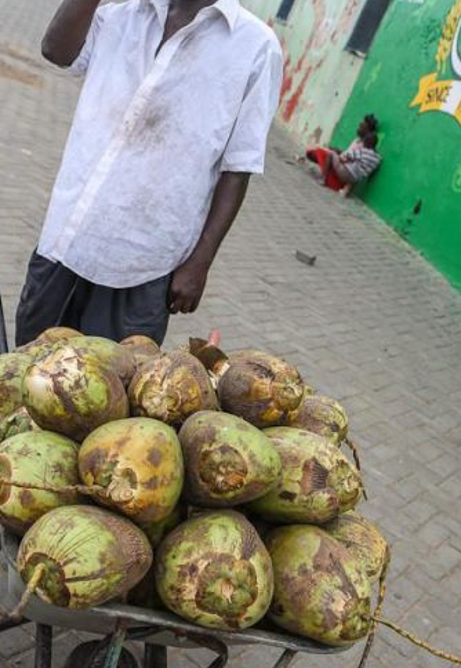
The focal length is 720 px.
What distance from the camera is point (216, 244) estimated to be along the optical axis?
2908 mm

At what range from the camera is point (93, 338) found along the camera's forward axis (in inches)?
78.3

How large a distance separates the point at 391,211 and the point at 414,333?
11.9 feet

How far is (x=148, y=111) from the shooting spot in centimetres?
267

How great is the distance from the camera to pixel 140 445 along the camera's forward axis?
161 centimetres

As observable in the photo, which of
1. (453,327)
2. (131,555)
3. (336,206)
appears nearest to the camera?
(131,555)

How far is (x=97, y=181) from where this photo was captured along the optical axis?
276 centimetres

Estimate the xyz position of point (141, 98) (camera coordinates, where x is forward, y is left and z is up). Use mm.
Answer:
(2660, 325, 852)

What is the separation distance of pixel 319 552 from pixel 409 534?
8.43ft

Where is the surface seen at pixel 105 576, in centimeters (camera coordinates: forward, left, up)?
(150, 27, -52)

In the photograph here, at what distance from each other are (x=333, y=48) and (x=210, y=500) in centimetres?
1301

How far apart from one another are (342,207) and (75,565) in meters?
10.2

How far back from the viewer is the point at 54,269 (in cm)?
295

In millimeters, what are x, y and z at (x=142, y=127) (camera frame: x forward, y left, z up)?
(2686, 323, 755)

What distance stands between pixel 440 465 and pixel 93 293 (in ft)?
10.1

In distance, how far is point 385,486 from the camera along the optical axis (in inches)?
178

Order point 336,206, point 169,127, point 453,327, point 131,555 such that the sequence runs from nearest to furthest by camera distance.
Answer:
point 131,555 < point 169,127 < point 453,327 < point 336,206

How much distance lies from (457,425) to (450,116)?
5.29 m

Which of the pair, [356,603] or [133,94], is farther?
[133,94]

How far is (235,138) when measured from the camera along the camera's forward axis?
108 inches

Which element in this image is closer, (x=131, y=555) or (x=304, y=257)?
(x=131, y=555)

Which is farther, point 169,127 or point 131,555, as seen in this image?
point 169,127

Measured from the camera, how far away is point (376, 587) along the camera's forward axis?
12.0 ft
